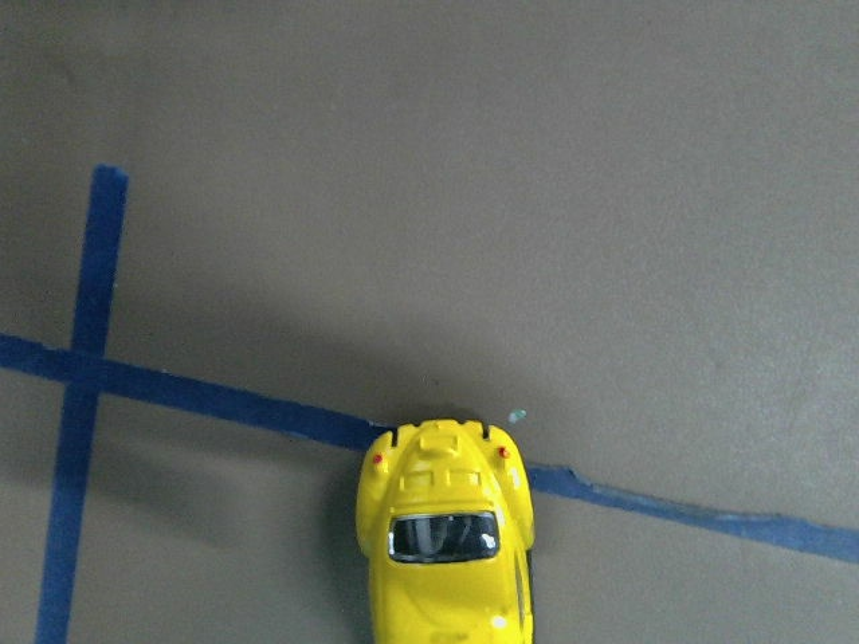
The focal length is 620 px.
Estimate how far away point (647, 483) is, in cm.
18.1
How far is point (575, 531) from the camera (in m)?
0.183
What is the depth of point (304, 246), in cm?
17.3
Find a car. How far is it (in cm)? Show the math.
Position in the image: (446, 510)
Endpoints: (357, 531), (533, 531)
Size in pixels = 533 - 357 = 176 px
Actual size: about 4.5 cm
Depth = focal length * actual size / size in pixels = 620 * 4.5 / 176 = 15.9 cm
